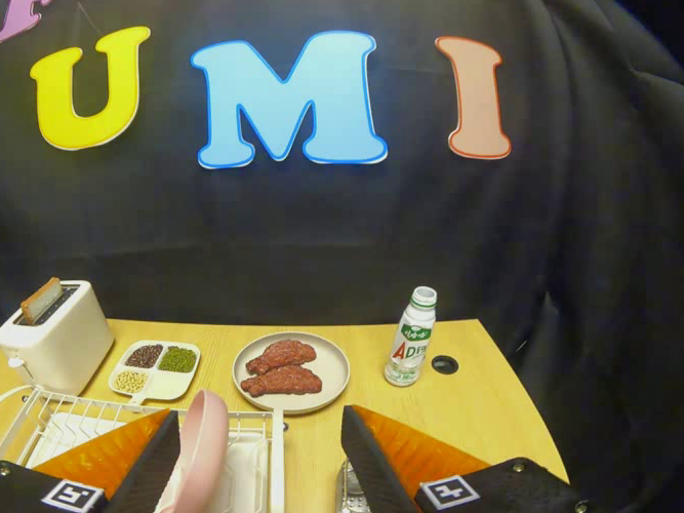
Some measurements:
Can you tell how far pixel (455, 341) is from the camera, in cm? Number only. 67.4
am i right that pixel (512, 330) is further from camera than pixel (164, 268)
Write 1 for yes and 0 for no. 1
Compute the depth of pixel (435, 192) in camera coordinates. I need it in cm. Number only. 62.7
